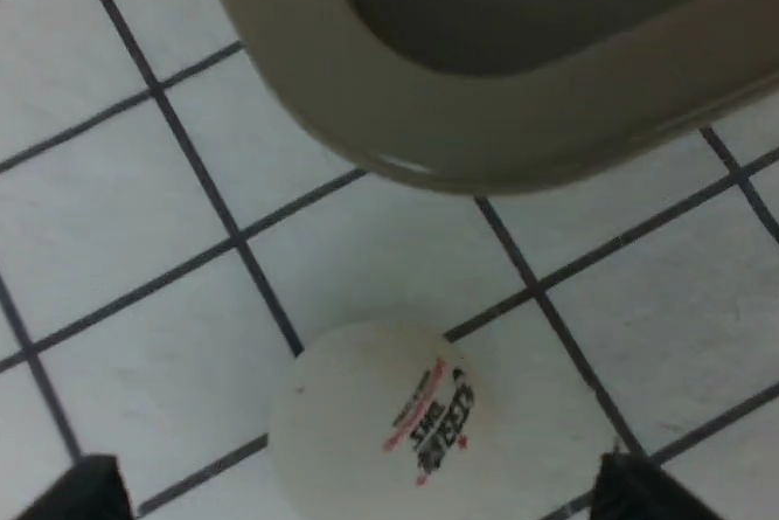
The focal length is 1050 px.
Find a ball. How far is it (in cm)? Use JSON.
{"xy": [382, 414], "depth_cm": 17.4}
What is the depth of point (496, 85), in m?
0.135
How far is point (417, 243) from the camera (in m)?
0.222
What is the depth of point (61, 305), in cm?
22.1
